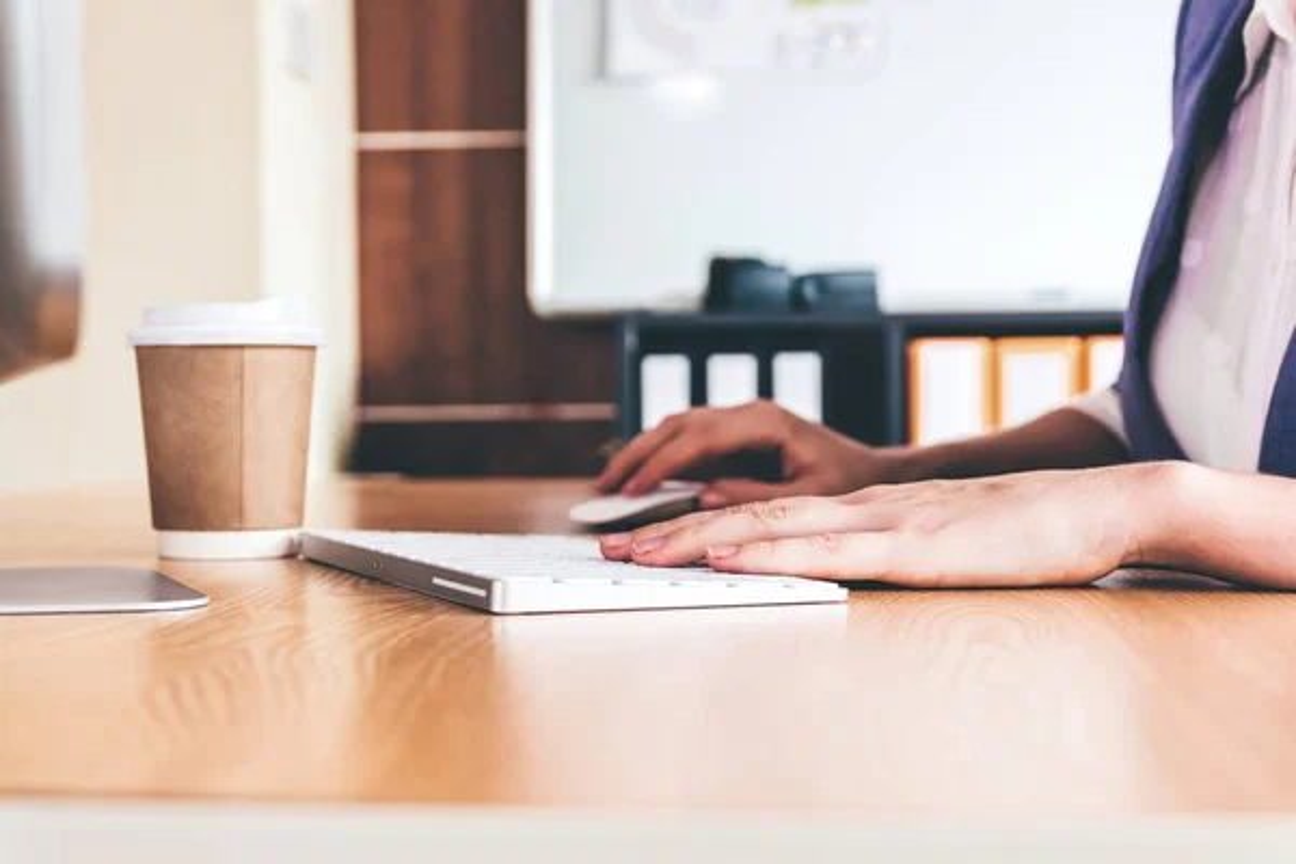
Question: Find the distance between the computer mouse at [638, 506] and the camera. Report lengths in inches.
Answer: The computer mouse at [638, 506] sits about 46.2 in away.

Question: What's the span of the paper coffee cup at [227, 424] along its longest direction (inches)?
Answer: Roughly 4.2 in at its longest.

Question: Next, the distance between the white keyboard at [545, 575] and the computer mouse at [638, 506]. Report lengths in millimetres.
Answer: approx 352 mm

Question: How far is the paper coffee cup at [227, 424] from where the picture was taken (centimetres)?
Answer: 99.8 cm.

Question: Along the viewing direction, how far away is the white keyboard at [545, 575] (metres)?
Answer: Somewhere near 0.823 m.

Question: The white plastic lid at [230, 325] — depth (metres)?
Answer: 0.991 m from the camera.

